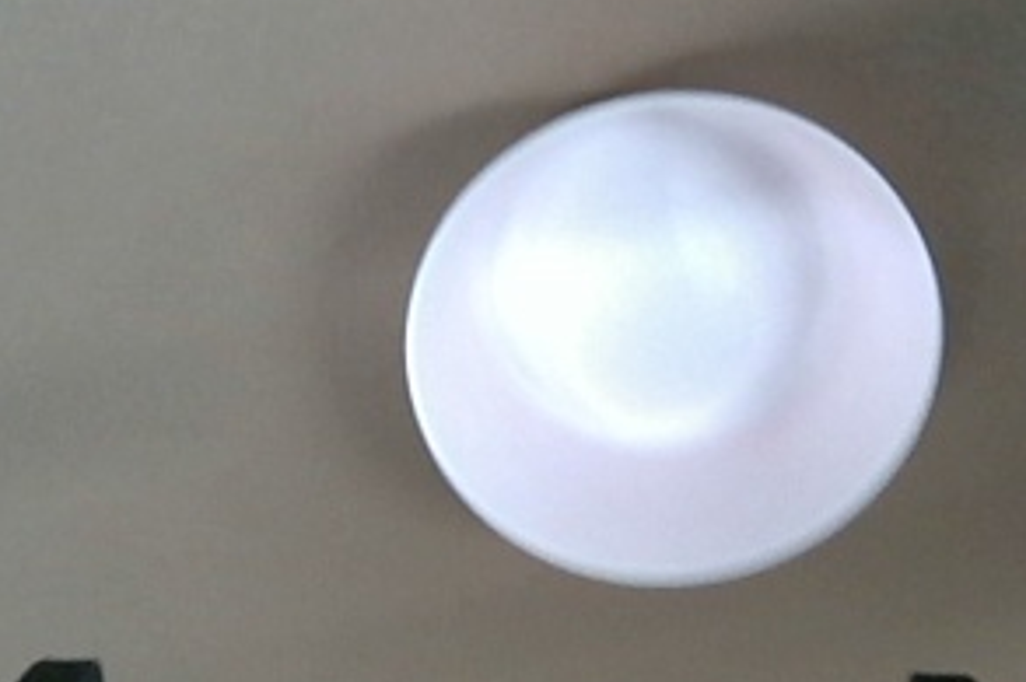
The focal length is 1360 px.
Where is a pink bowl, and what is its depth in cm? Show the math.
Position in the image: (674, 337)
Edges: (404, 339), (943, 339)
Apparent span = 943 - 404 = 539 px
Real span ≈ 12.1 cm
Distance = focal length × real span / apparent span = 1360 × 12.1 / 539 = 30.5 cm
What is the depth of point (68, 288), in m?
0.331
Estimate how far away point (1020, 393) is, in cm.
35.5
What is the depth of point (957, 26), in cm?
32.2
